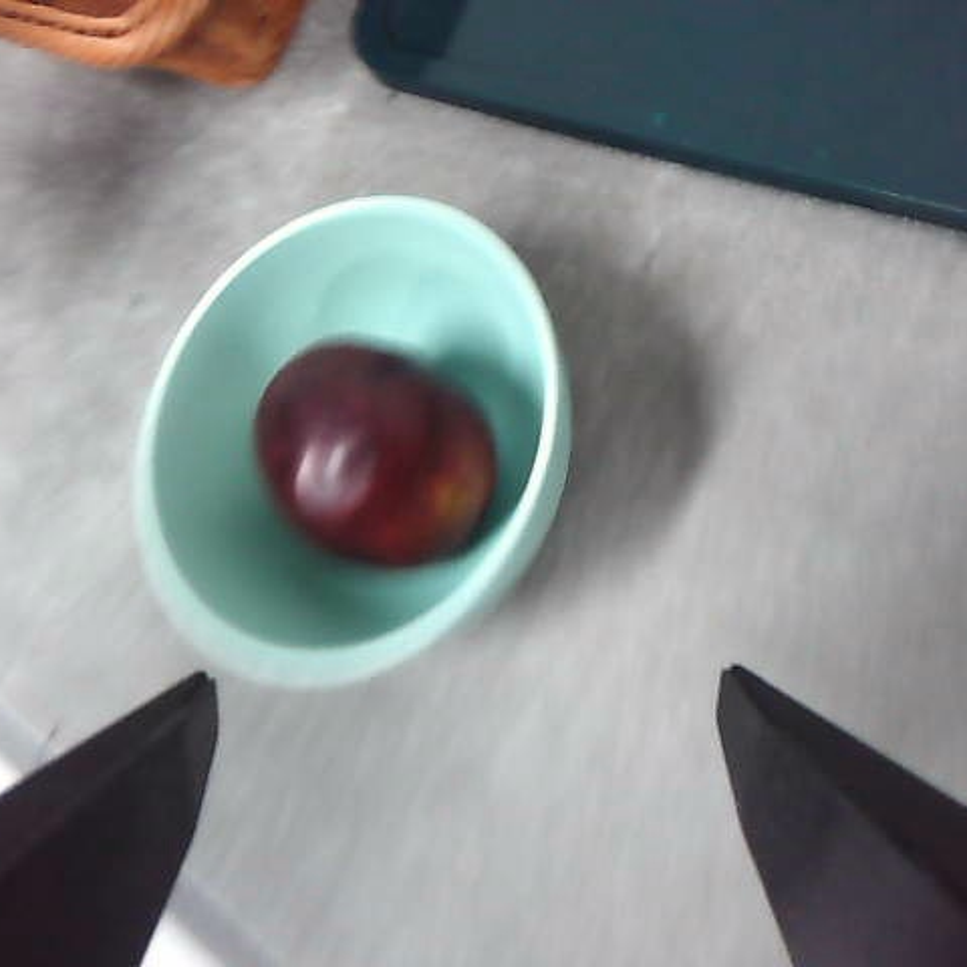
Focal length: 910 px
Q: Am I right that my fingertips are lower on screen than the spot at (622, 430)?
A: Yes.
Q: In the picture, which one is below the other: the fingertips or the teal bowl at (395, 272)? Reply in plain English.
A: In the picture, the fingertips are below the teal bowl at (395, 272).
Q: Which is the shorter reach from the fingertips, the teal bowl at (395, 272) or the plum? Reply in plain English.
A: The plum.
